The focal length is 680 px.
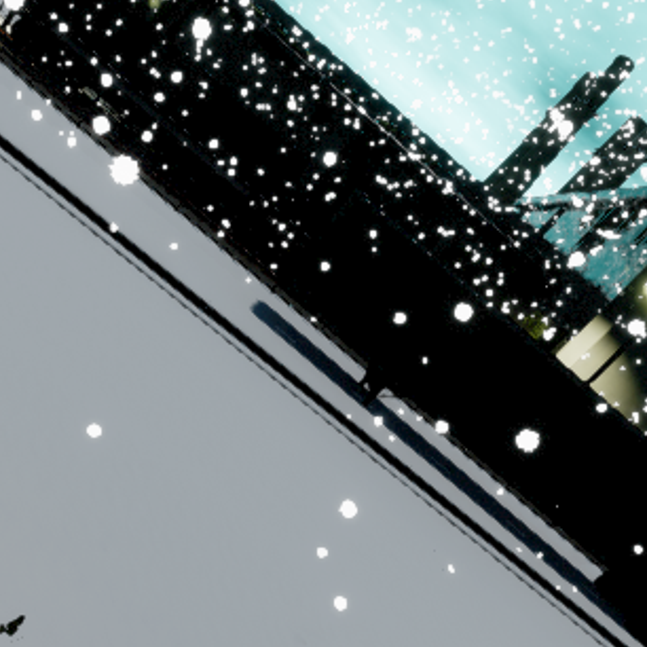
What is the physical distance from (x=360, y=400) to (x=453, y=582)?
646 centimetres

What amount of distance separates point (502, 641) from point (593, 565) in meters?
15.7

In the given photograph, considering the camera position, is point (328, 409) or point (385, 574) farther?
point (328, 409)

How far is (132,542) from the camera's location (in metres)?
5.18

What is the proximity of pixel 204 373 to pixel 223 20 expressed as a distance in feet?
127

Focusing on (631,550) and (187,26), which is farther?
(187,26)

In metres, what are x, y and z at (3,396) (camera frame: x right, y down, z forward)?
(-2.80, 0.64, 5.54)

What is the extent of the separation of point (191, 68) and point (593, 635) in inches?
906

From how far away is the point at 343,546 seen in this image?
339 inches

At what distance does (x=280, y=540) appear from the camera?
7319 mm

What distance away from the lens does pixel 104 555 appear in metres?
4.78

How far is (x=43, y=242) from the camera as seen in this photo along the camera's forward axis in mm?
9883

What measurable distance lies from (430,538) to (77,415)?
7.74m

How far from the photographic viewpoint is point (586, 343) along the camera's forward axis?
36053 millimetres

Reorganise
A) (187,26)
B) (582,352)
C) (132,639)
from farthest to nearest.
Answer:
1. (187,26)
2. (582,352)
3. (132,639)

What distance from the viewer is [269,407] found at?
37.6 ft

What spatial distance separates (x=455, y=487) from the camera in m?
16.4

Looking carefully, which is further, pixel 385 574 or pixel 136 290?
pixel 136 290

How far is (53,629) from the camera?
3823 millimetres

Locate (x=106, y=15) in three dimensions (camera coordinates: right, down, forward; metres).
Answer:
(-8.54, -11.88, 26.28)

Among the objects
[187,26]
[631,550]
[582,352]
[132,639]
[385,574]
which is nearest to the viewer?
[132,639]

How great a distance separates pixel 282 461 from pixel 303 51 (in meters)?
38.9

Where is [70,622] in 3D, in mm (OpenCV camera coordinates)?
(-1594, 1889, 3966)
